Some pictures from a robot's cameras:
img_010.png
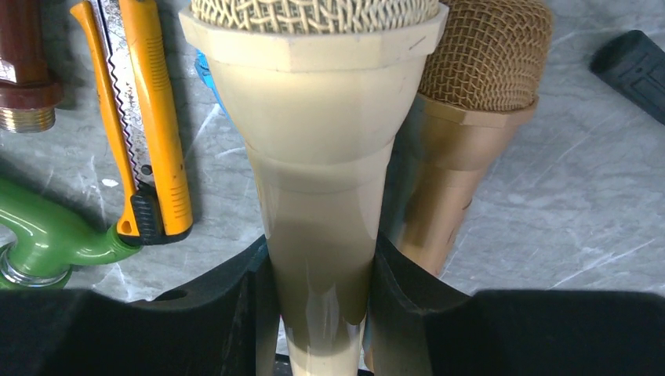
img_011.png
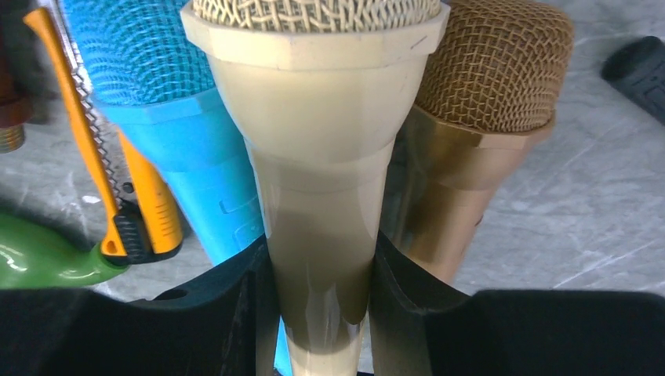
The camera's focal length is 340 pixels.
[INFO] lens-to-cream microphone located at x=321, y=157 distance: 0.08 m
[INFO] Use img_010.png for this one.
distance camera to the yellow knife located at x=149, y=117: 0.14 m
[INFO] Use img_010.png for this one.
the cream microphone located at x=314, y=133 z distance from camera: 0.07 m
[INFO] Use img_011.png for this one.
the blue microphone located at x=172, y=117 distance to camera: 0.09 m
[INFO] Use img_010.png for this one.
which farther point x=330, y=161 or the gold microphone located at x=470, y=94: the gold microphone located at x=470, y=94
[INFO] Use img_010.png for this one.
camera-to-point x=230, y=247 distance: 0.21 m
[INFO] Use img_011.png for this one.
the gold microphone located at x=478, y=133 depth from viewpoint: 0.10 m
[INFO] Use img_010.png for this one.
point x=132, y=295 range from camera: 0.23 m
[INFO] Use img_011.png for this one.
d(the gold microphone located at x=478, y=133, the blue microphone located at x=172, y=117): 0.09 m
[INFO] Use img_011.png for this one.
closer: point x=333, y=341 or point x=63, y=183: point x=333, y=341
